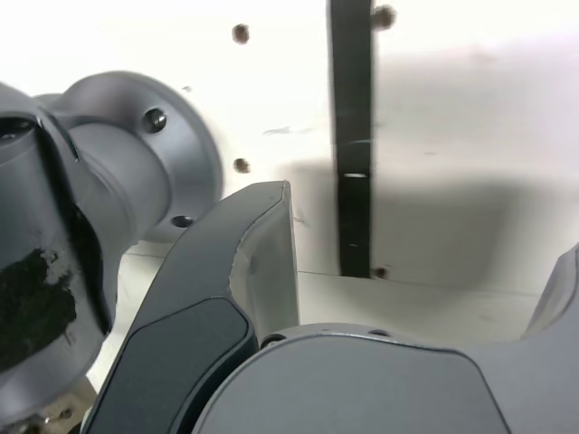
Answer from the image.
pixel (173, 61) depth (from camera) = 177 mm
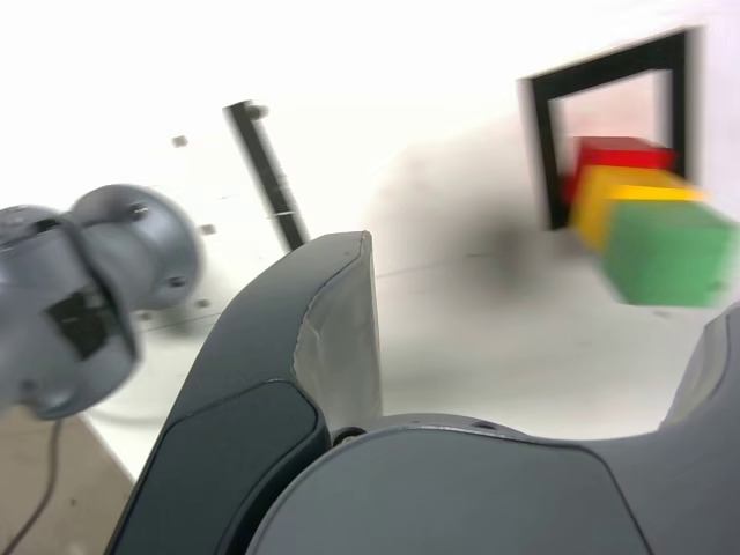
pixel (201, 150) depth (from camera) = 316 mm
